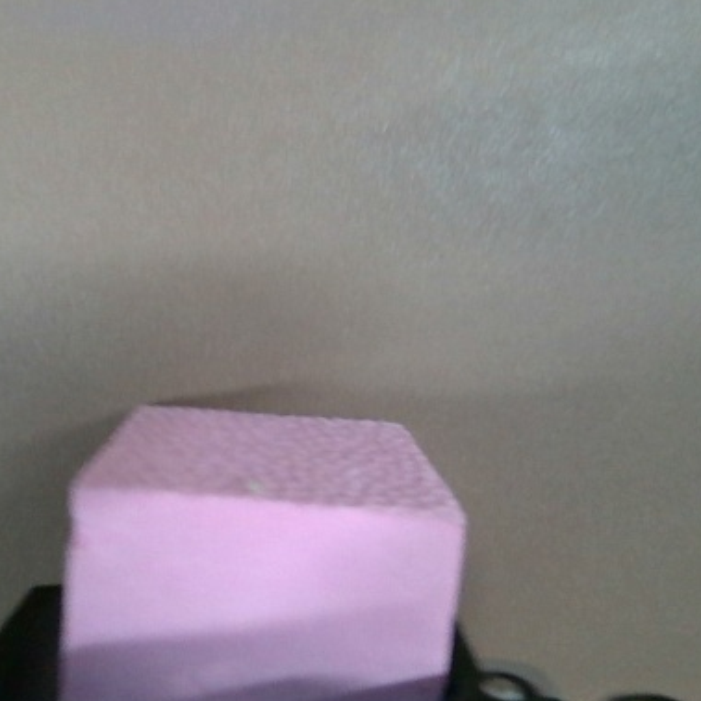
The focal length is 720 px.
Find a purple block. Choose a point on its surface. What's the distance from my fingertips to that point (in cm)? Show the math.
Where the fingertips would meet: pixel (237, 603), depth ≈ 16.4 cm
Purple block: pixel (266, 562), depth ≈ 10.3 cm
Ahead = object depth - fingertip depth = 10.3 - 16.4 = -6.1 cm
Right of the fingertips ≈ 0.8 cm
Down from the fingertips ≈ -2.8 cm
Straight-line distance = √(ahead² + right² + down²) = √((-6.1)² + 0.8² + (-2.8)²) = 6.8 cm
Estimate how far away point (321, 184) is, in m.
0.156
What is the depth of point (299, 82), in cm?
15.3
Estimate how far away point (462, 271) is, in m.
0.159
